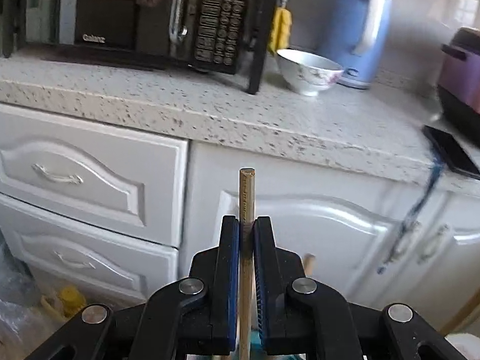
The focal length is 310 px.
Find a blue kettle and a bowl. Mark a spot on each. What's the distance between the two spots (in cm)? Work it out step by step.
Blue kettle: at (359, 35), depth ≈ 59.4 cm
Bowl: at (308, 70), depth ≈ 49.9 cm
Difference in the image plane ≈ 17.6 cm
Depth difference = 59.4 - 49.9 = 9.5 cm
Straight-line distance = √(difference in the image plane² + depth difference²) = √(17.6² + 9.5²) = 20.0 cm
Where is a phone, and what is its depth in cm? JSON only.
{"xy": [452, 154], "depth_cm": 44.0}
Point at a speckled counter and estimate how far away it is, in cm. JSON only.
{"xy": [197, 111], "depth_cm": 40.8}
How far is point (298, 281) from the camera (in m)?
0.080
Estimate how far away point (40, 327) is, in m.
0.452
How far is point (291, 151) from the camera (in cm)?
42.0
